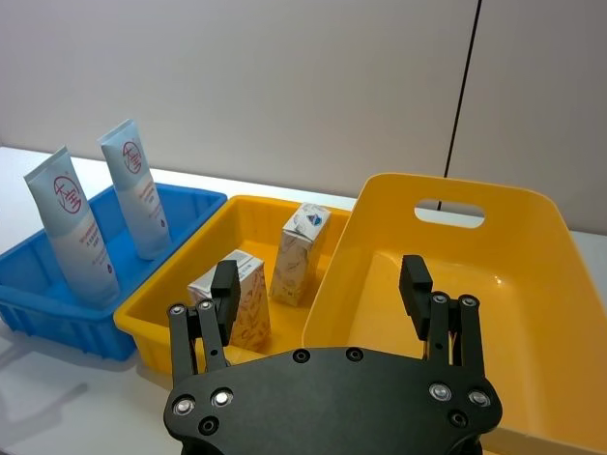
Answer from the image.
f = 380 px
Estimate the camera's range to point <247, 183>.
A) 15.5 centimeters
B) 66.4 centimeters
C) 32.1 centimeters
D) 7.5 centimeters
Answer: B)
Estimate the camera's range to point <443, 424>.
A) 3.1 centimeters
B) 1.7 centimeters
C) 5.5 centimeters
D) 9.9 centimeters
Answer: D)
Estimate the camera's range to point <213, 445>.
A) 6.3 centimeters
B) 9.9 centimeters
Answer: B)
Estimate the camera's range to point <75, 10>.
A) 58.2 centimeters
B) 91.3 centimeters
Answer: A)
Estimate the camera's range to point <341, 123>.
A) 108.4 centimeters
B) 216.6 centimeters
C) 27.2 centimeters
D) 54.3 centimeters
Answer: D)
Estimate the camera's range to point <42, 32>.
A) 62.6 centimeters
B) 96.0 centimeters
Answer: A)
